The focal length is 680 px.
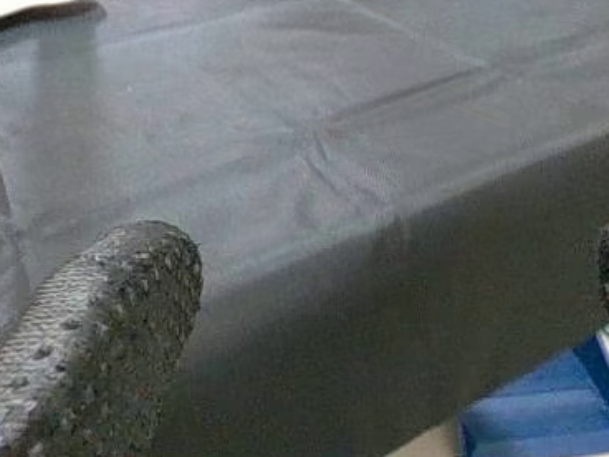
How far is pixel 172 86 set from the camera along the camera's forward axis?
385 millimetres

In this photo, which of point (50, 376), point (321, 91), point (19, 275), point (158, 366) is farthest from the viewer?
point (321, 91)

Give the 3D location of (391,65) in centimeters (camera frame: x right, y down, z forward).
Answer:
(5.0, -9.6, 38.6)

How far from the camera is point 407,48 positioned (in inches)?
15.93

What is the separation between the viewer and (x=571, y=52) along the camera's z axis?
380mm

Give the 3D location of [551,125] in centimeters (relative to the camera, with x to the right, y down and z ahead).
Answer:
(12.0, -5.0, 31.6)

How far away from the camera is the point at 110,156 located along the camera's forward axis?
32.7cm

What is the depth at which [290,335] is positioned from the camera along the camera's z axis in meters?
0.250

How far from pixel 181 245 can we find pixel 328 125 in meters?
0.246

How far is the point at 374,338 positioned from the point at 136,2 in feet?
1.215

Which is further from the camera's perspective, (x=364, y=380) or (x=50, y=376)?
(x=364, y=380)

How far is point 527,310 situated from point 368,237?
9.1 centimetres

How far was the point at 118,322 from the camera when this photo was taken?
76 millimetres

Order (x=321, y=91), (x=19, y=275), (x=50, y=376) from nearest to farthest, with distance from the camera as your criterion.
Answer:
(x=50, y=376) < (x=19, y=275) < (x=321, y=91)

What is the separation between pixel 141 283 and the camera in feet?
0.272

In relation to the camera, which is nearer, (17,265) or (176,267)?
(176,267)

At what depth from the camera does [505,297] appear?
0.296m

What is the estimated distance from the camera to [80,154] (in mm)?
331

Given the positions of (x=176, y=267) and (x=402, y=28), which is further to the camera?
(x=402, y=28)

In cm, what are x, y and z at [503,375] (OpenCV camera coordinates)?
(9.3, 6.8, 31.2)

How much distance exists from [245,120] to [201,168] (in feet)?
0.155

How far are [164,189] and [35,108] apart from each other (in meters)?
0.129

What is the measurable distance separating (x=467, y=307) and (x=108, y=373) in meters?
0.234
